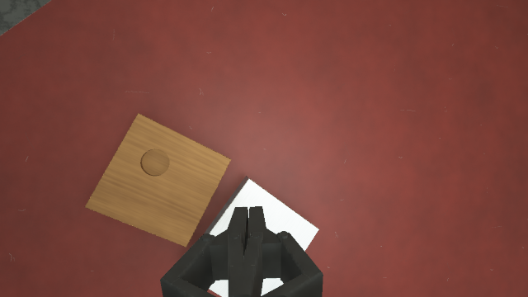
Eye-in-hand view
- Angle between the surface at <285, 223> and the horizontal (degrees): 0
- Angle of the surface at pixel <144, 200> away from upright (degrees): 90
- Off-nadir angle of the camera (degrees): 13
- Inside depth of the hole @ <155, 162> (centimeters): 0.4
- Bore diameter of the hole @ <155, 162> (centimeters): 2.3
